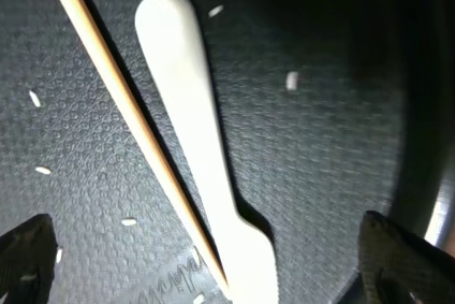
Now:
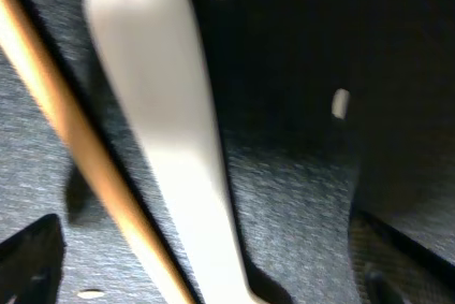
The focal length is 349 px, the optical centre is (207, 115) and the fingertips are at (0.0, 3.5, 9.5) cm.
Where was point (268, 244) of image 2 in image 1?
[251, 181]
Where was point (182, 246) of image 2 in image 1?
[193, 184]
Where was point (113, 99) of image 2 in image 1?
[148, 80]
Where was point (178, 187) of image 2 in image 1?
[190, 140]
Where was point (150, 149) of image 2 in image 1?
[171, 113]
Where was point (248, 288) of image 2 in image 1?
[237, 213]
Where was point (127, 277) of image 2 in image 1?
[154, 209]
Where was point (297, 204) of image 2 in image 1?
[269, 151]
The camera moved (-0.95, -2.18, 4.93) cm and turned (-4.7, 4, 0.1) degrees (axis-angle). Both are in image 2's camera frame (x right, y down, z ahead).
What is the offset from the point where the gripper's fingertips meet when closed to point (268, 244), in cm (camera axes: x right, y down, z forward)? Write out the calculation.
In image 1: (251, 181)
Lens distortion: small
With the camera's turn undone = (251, 181) rotated by (4.7, -4, -0.1) degrees = (226, 151)
Parallax in y = 151 - 244 = -93 px
Pixels from centre = 151 - 115 = 36 px
Depth = (focal length * move down - pixels from centre * move ahead) / parallax = (349 * (-2.18) - 36 * 4.93) / (-93) = (-760.82 - 177.48) / (-93) = -938.3 / (-93) = 10.1 cm
Right of the camera = (x - centre x) * depth / focal length = (268 - 207) * 10.1 / 349 = 1.8 cm
Down from the camera = (y - centre y) * depth / focal length = (244 - 115) * 10.1 / 349 = 3.7 cm
Offset = (right, down, depth) - fingertips = (1.8, 3.7, 10.1) - (0.0, 3.5, 9.5) = (1.8, 0.2, 0.6) cm
Between the fingers? yes
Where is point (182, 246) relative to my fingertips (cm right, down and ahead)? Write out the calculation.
In image 1: (193, 184)
Lens distortion: small
With the camera's turn undone = (193, 184) rotated by (4.7, -4, -0.1) degrees = (169, 155)
Parallax in y = 155 - 246 = -91 px
Pixels from centre = 155 - 115 = 40 px
Depth = (focal length * move down - pixels from centre * move ahead) / parallax = (349 * (-2.18) - 40 * 4.93) / (-91) = (-760.82 - 197.2) / (-91) = -958.02 / (-91) = 10.5 cm
Right of the camera = (x - centre x) * depth / focal length = (182 - 207) * 10.5 / 349 = -0.8 cm
Down from the camera = (y - centre y) * depth / focal length = (246 - 115) * 10.5 / 349 = 3.9 cm
Offset = (right, down, depth) - fingertips = (-0.8, 3.9, 10.5) - (0.0, 3.5, 9.5) = (-0.8, 0.4, 1.0) cm
Between the fingers? maybe
